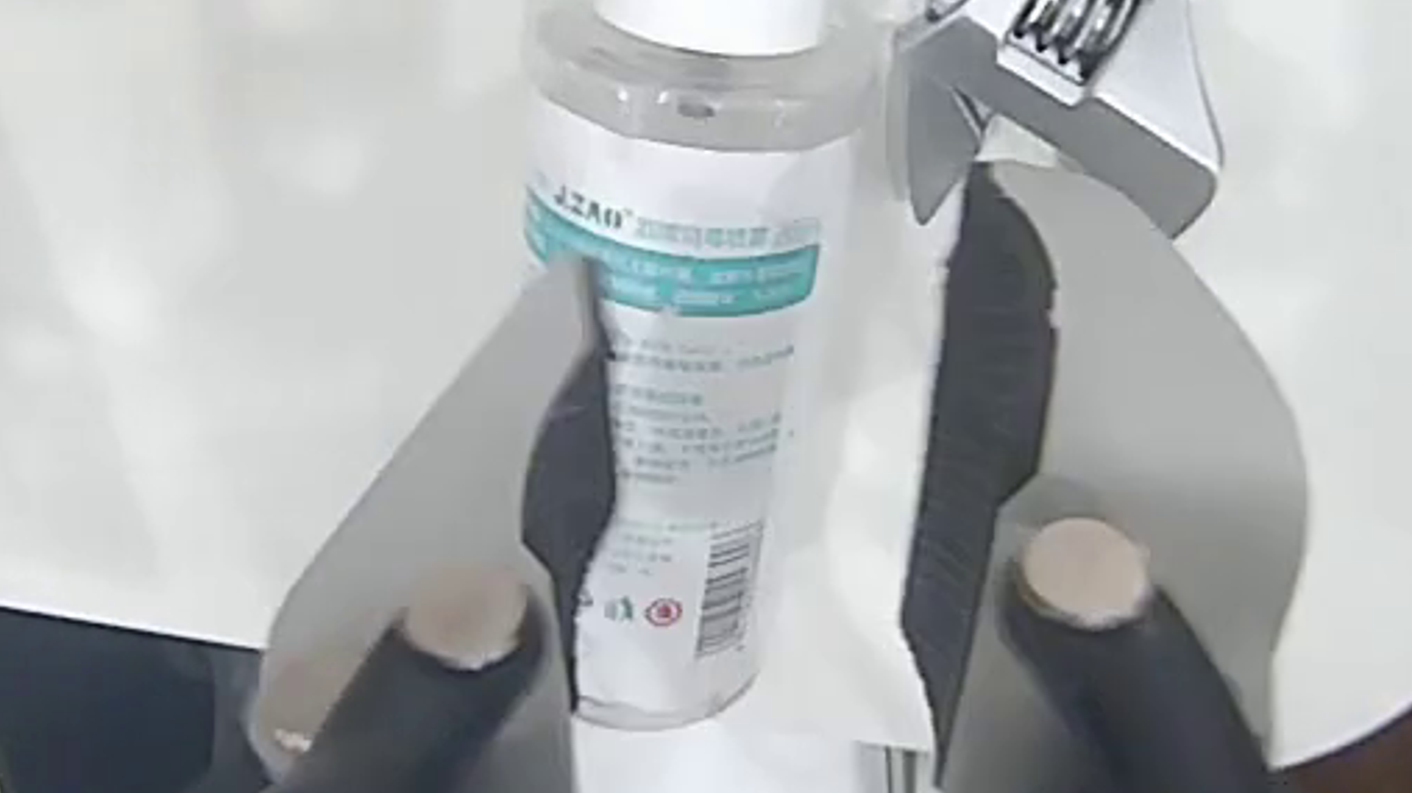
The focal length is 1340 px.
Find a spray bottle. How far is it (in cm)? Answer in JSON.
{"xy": [694, 68], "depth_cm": 14.6}
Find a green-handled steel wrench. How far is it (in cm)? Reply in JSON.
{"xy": [1068, 37], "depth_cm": 15.9}
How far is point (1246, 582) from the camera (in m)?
0.084
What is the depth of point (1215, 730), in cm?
7.2
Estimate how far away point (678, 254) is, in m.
0.151
